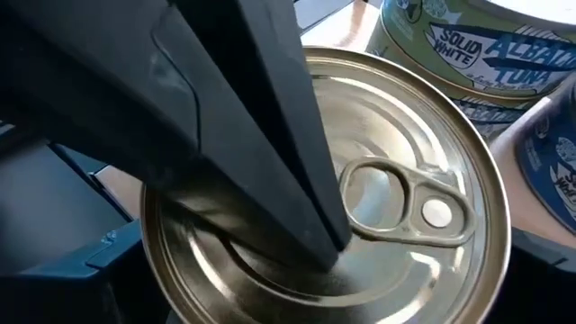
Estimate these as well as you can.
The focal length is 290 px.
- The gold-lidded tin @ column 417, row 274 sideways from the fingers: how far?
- 1.9 cm right.
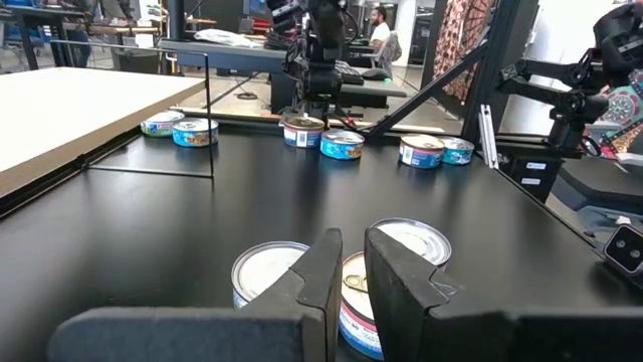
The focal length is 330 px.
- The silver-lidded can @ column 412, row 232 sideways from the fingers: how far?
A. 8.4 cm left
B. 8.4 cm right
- B
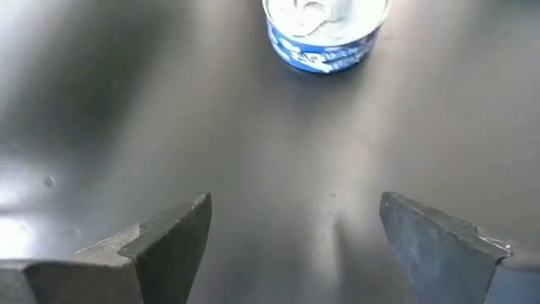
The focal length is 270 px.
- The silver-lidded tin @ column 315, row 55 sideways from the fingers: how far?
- 1.8 cm right.
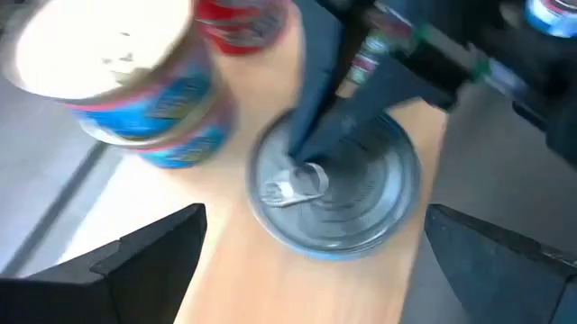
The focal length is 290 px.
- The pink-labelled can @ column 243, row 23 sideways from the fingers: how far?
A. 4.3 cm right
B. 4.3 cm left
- B
